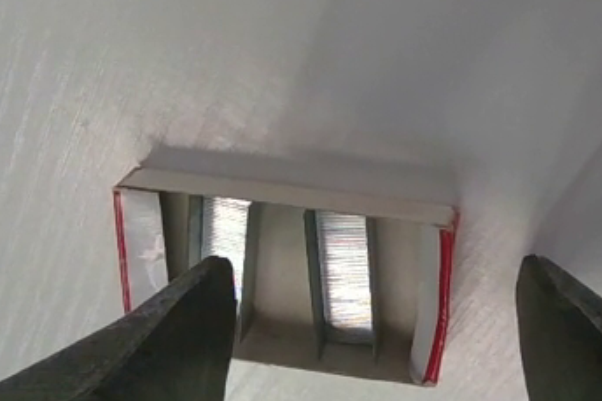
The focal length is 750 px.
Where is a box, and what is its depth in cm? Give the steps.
Location: (331, 228)
Endpoints: (269, 362), (291, 160)
Size in the image = √((291 − 269)² + (362 − 160)²) = 203 px
Real size ≈ 4.5 cm
Depth = focal length × real size / size in the image = 750 × 4.5 / 203 = 16.6 cm
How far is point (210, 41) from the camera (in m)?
0.14
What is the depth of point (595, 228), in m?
0.14
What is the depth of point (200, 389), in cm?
11.9
